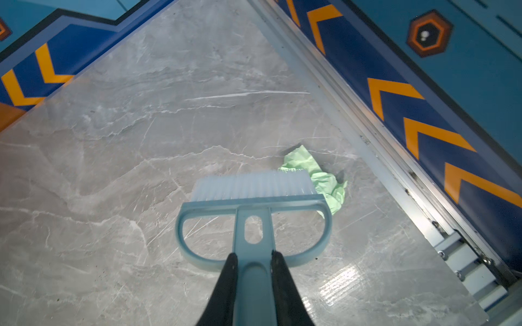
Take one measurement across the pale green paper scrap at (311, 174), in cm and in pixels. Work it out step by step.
Real size ≈ 10.3 cm
Opposite edges: (288, 154), (343, 201)
Apparent size = √((343 − 288)² + (201 − 154)²) = 72 px
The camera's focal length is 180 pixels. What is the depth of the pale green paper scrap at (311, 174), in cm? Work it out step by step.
Depth = focal length × real size / apparent size = 180 × 10.3 / 72 = 25.8 cm
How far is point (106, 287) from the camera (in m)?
0.306
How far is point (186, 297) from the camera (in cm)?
28.6
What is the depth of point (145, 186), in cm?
32.8
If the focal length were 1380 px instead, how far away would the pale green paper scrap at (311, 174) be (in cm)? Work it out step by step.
Depth = focal length × real size / apparent size = 1380 × 10.3 / 72 = 197.4 cm
